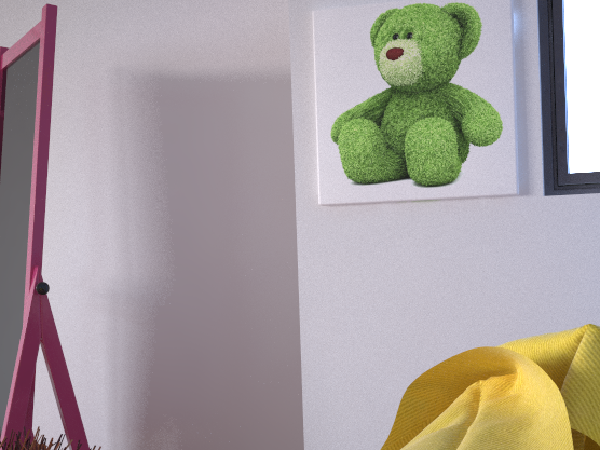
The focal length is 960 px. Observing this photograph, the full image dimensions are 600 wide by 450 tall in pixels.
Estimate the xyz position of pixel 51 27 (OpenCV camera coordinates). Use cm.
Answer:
(-56, -45, 224)

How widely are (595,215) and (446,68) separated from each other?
45cm

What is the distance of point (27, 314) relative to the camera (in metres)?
2.15

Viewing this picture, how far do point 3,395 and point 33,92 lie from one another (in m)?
0.73

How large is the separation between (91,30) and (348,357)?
130 centimetres

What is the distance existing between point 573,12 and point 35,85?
49.1 inches

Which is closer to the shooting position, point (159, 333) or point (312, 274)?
point (312, 274)

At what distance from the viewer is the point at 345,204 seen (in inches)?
85.3

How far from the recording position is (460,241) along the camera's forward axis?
2081 millimetres

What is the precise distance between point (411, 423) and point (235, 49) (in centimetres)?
225

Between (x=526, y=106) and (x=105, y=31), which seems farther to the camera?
(x=105, y=31)

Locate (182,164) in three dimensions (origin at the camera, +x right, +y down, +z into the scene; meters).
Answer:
(-0.33, -0.17, 2.71)

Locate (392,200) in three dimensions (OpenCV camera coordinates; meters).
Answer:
(0.20, -0.05, 2.12)

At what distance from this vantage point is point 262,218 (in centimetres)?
263

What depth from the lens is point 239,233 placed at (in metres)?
2.65

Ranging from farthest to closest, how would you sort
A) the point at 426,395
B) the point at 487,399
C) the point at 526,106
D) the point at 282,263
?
the point at 282,263 > the point at 526,106 > the point at 426,395 > the point at 487,399

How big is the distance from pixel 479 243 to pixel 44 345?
990mm

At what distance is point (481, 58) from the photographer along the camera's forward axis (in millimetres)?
2066

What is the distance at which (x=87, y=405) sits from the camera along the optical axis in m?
2.79

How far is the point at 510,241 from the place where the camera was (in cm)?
204

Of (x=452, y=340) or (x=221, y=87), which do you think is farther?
(x=221, y=87)

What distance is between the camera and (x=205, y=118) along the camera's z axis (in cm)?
270

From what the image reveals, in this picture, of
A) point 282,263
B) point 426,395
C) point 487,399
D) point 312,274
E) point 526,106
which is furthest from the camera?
point 282,263
